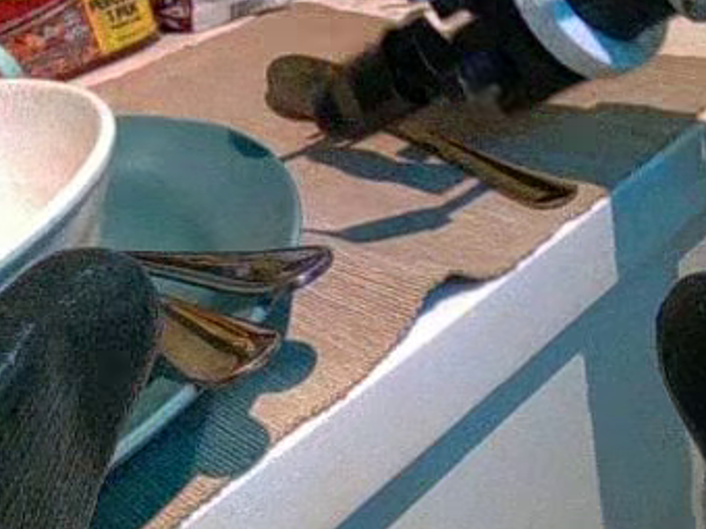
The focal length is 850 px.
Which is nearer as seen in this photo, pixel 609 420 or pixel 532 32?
pixel 532 32

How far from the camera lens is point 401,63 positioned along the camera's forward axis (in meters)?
0.28

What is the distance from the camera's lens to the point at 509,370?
0.839 feet

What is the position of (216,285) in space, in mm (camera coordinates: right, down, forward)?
(-32, 5, 200)

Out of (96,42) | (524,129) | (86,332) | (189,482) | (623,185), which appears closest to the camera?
(86,332)

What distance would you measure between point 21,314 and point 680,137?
0.878ft

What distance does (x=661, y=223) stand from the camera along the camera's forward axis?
0.30 meters

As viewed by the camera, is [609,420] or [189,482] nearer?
[189,482]

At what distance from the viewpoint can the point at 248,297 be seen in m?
0.20

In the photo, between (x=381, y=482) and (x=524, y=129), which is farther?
(x=524, y=129)

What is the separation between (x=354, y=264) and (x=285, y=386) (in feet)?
0.18

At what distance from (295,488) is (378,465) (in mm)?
29

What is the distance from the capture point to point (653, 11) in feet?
0.76

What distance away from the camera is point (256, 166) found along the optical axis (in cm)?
25.8

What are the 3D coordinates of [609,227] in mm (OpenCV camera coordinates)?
(82, -12, 272)

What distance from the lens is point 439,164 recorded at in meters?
0.31

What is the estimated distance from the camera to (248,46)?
481mm

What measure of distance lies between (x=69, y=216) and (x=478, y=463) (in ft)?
0.56

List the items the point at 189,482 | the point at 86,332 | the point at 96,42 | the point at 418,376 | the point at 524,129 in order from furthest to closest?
1. the point at 96,42
2. the point at 524,129
3. the point at 418,376
4. the point at 189,482
5. the point at 86,332

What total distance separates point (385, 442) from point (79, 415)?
0.15 metres

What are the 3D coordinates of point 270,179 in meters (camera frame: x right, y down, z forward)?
(-0.024, -0.025, 0.248)

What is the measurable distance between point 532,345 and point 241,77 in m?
0.24

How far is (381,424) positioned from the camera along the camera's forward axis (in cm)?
21.8
